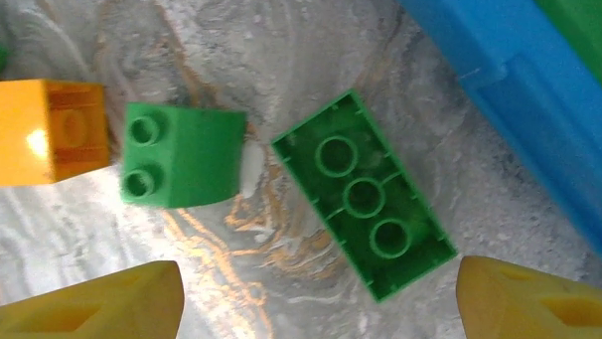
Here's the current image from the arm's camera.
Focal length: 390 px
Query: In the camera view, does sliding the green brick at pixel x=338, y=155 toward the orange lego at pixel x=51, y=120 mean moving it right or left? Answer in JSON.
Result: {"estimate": "left"}
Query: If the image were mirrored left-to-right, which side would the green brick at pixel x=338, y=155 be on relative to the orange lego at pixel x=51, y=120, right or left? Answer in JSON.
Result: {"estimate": "left"}
